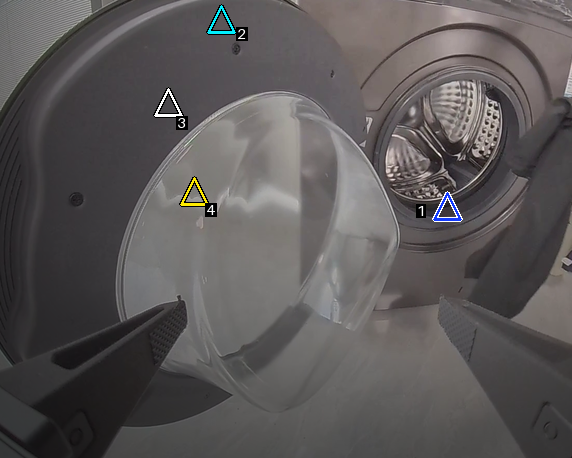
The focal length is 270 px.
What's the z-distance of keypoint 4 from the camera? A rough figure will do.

0.18 m

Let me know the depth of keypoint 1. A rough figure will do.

0.56 m

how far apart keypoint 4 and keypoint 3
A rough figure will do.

0.06 m

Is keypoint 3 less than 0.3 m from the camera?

yes

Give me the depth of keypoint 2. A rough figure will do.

0.13 m

